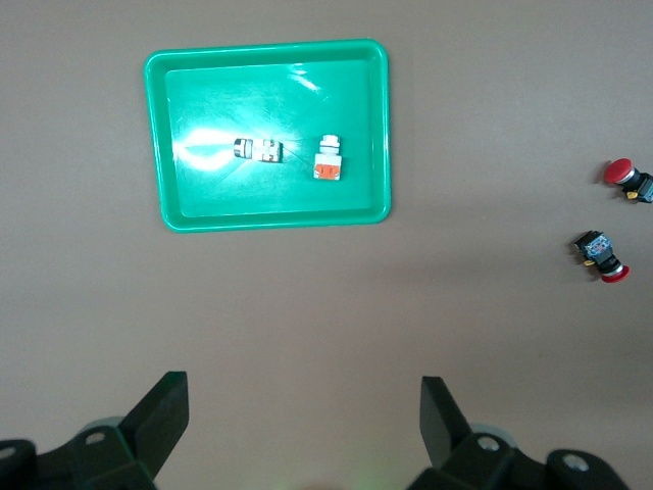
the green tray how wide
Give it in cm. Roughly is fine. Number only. 34
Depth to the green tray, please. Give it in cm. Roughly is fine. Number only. 57
